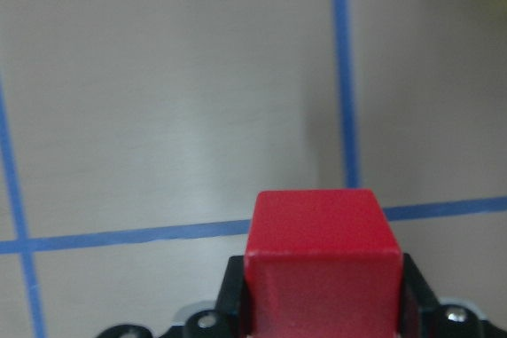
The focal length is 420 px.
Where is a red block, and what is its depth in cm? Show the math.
Position in the image: (323, 255)
Edges: (245, 265), (401, 265)
Size in the image = 401 − 245 = 156 px
Real size ≈ 5.1 cm
Distance from the camera = focal length × real size ÷ size in the image = 420 × 5.1 ÷ 156 = 13.7 cm
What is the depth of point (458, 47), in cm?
27.3
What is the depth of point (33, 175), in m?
0.310
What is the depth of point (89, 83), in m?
0.294
